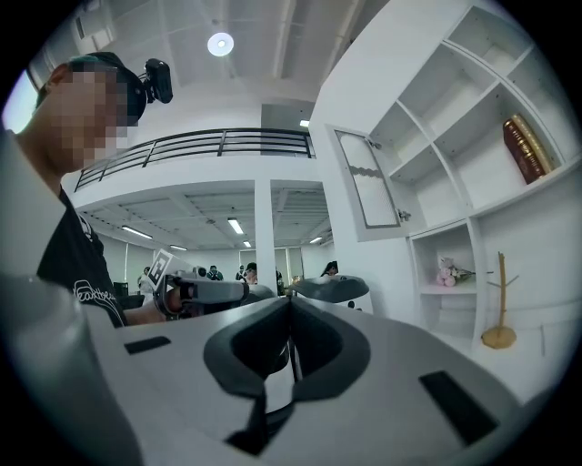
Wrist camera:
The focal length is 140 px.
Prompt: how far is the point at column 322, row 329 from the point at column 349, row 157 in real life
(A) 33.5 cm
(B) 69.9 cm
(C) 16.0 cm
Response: B

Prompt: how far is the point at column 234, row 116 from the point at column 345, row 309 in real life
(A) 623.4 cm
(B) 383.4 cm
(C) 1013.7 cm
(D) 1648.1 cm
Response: B

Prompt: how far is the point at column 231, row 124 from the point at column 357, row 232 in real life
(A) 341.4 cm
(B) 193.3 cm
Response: A

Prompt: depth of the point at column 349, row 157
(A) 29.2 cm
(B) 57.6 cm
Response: B

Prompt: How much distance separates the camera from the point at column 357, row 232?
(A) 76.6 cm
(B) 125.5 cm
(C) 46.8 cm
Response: C

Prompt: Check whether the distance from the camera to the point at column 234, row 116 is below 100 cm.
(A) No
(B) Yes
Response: A

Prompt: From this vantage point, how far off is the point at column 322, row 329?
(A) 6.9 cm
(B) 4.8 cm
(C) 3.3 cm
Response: A

